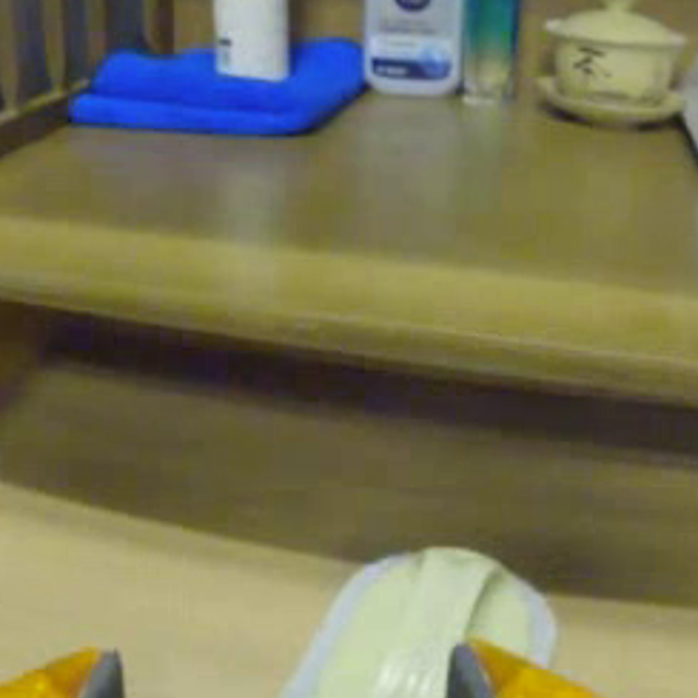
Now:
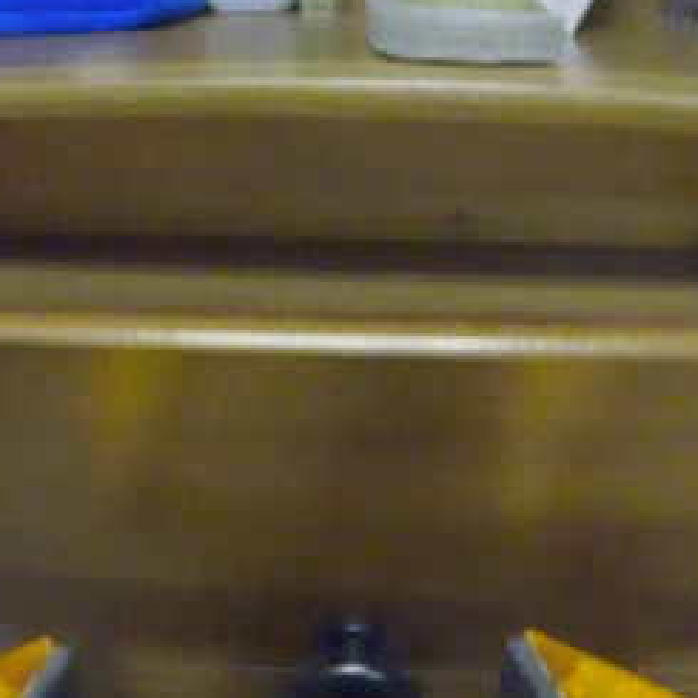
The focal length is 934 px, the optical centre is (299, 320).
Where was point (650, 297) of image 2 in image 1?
out of view
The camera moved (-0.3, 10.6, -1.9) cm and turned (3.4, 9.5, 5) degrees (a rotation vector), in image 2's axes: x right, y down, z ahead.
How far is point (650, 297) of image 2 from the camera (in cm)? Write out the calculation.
Match in image 1: out of view, so can't triangulate
Depth ≈ 40.9 cm
